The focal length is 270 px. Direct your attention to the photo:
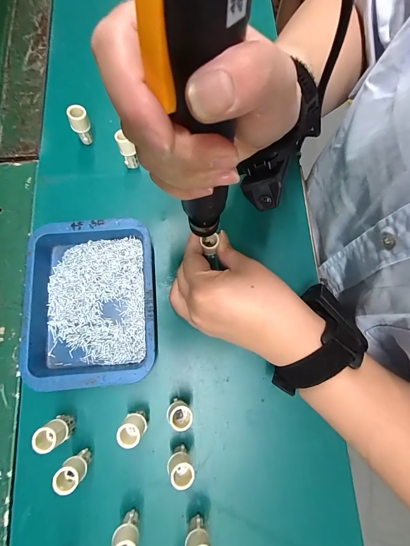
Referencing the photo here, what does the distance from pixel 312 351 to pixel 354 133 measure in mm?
186

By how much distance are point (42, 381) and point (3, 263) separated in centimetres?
13.5

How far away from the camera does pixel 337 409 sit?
0.673ft

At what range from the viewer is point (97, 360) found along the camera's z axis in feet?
0.87

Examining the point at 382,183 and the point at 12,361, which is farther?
the point at 12,361

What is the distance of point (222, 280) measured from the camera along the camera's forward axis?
0.22m

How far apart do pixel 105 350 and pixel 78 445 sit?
0.284 ft

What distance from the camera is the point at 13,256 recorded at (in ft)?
0.94

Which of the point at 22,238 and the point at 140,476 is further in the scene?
the point at 22,238

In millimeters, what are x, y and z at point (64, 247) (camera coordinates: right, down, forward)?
(-150, -27, 292)

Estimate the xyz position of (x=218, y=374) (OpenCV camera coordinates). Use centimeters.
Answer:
(1.3, 10.0, 26.9)

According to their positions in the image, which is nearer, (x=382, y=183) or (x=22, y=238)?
(x=382, y=183)

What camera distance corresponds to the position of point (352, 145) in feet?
0.76

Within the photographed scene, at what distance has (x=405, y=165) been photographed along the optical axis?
17.6 centimetres

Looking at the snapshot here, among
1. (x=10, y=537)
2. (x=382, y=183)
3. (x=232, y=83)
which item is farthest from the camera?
(x=10, y=537)

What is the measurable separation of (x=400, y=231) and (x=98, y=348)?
27.0 centimetres

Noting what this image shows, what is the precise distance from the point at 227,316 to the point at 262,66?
162 mm

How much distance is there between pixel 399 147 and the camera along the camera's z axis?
0.595ft

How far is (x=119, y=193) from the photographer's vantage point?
1.079 feet

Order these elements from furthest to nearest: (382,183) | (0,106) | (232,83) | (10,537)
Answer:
(0,106), (10,537), (382,183), (232,83)

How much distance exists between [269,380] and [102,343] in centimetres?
17.0

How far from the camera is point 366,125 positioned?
0.718 feet

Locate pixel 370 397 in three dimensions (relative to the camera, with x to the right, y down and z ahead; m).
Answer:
(0.119, 0.089, 0.196)
